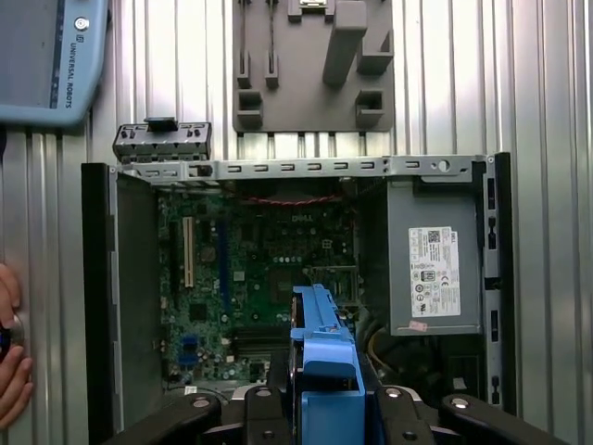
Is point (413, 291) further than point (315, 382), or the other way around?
point (413, 291)

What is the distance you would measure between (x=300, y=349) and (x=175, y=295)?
0.351 metres

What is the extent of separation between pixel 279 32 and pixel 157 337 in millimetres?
413

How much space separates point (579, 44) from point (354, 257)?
411 mm

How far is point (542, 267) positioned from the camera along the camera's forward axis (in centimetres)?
47.4

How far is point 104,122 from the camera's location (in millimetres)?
475

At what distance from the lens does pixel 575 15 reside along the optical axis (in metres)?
0.480

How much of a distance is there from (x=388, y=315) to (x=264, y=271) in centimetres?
18.3

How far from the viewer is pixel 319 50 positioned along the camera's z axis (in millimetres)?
468

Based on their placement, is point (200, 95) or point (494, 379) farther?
point (200, 95)

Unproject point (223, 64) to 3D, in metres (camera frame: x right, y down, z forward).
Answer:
(-0.095, -0.213, 0.477)

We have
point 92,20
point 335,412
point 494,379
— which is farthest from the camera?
point 92,20

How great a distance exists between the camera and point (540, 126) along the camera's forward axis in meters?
0.477

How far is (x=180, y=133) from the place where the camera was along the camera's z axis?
0.346 meters

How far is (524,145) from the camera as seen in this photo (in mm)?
476

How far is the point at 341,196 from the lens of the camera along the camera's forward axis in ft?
1.478

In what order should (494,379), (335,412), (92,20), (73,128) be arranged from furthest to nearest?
(73,128)
(92,20)
(494,379)
(335,412)

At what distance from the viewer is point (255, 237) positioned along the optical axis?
1.502ft

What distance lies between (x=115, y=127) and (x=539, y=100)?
1.832 ft

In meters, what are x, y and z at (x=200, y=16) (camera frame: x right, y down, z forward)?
(-0.126, -0.277, 0.477)

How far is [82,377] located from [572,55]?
0.774 m

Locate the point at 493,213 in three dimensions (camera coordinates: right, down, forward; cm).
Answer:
(16.7, -1.2, 30.8)

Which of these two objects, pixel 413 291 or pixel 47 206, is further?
pixel 47 206
